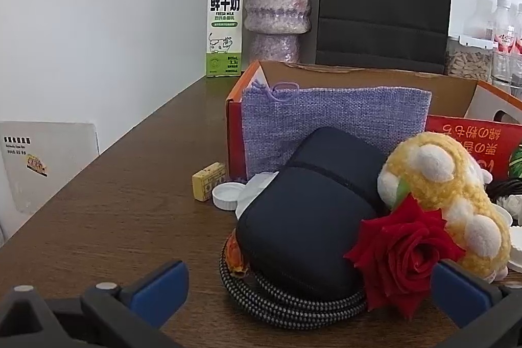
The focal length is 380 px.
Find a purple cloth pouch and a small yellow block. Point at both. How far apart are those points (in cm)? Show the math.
Purple cloth pouch: at (334, 123), depth ≈ 29.0 cm
Small yellow block: at (209, 177), depth ≈ 29.4 cm
Difference across the image ≈ 10.6 cm
Depth difference = 29.4 − 29.0 = 0.4 cm
Total distance = √(difference across the image² + depth difference²) = √(10.6² + 0.4²) = 10.6 cm
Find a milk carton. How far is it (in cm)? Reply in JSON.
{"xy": [226, 21], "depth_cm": 70.2}
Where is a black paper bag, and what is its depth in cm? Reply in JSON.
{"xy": [385, 1], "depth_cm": 66.5}
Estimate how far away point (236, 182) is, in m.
0.32
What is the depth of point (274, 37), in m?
0.70
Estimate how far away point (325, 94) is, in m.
0.27
